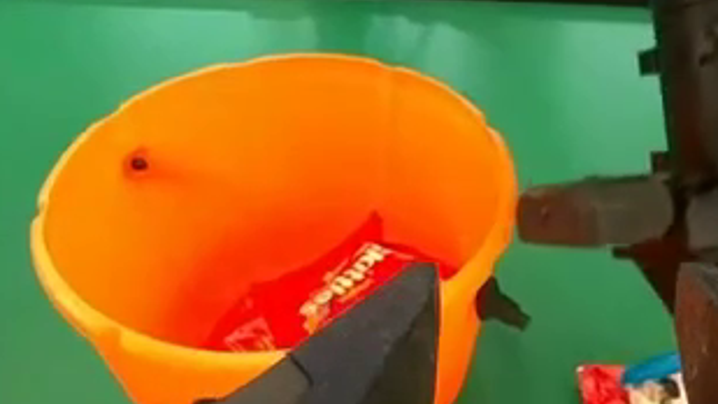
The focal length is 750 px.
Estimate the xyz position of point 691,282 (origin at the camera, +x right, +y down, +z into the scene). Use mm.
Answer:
(43, 11, 94)

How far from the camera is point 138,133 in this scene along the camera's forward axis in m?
0.313

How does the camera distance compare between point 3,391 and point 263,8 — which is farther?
point 263,8

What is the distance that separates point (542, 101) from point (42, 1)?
1.453 feet

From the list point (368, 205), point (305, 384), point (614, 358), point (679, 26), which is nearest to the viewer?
point (305, 384)

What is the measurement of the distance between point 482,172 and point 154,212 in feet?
0.455

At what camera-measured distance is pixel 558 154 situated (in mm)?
508

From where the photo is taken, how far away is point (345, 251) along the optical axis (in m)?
0.363

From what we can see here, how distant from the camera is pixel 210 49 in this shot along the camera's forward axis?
619mm

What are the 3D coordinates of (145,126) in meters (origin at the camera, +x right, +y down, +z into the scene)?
(-0.084, -0.031, 0.314)

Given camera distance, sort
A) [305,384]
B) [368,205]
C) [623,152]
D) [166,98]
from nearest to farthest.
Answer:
1. [305,384]
2. [166,98]
3. [368,205]
4. [623,152]

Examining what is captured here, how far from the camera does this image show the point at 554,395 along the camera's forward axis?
0.371m

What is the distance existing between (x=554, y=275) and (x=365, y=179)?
150 millimetres

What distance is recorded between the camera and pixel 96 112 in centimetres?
56.4

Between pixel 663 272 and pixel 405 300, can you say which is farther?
pixel 663 272

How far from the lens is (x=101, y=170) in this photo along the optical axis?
0.302 meters

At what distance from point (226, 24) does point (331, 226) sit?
346 mm

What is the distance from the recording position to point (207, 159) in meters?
0.334

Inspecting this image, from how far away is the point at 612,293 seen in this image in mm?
415

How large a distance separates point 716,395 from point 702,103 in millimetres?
179

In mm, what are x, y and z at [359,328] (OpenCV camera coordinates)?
(0, 14, 82)

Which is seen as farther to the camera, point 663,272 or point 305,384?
point 663,272

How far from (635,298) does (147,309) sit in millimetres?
256
